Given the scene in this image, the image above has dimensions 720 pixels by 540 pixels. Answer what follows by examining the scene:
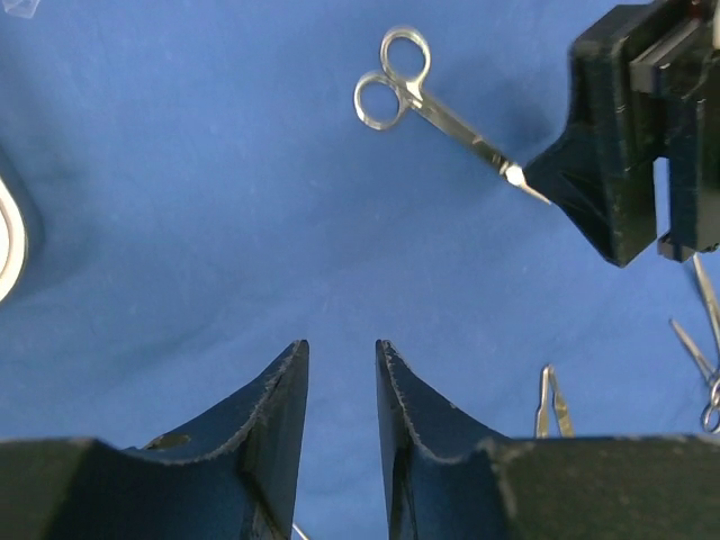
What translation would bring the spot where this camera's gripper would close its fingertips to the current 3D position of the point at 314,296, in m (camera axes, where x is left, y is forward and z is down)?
(0.019, 0.081, -0.013)

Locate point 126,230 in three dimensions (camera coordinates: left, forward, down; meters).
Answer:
(0.108, 0.195, -0.020)

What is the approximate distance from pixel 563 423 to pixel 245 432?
0.940ft

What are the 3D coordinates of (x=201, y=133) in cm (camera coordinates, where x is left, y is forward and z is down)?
(7.6, 20.0, -6.5)

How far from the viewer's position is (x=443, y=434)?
0.073 m

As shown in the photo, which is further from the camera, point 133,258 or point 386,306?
point 386,306

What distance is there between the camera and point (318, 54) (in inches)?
8.41

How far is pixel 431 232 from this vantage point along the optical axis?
0.813 ft

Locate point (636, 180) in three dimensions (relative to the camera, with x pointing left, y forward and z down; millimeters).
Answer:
(-99, 160, -34)

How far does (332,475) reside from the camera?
0.808 ft

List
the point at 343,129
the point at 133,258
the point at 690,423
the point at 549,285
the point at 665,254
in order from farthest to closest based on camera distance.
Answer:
the point at 690,423, the point at 549,285, the point at 343,129, the point at 133,258, the point at 665,254

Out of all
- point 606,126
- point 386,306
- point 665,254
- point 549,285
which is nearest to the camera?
point 606,126

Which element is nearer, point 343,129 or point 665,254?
point 665,254

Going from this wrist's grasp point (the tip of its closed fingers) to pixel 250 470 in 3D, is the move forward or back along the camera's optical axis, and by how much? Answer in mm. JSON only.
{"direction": "back", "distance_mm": 80}

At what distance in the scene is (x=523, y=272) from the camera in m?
0.274

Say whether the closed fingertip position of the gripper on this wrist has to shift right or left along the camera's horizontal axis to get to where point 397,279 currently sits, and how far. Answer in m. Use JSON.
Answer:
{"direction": "right", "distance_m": 0.025}

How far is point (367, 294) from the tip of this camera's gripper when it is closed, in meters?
0.092

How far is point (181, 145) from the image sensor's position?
0.651ft

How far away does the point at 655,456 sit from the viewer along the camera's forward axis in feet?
0.108

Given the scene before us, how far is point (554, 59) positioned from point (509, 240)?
0.366 feet

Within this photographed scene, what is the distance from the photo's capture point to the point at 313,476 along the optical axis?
9.54 inches

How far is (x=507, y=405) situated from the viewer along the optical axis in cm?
28.3

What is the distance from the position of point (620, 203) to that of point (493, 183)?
0.101 metres

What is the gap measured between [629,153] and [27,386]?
0.255m

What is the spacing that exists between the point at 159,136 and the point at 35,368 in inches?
4.54

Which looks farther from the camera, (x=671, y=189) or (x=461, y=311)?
(x=461, y=311)

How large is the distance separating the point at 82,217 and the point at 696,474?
0.719 feet
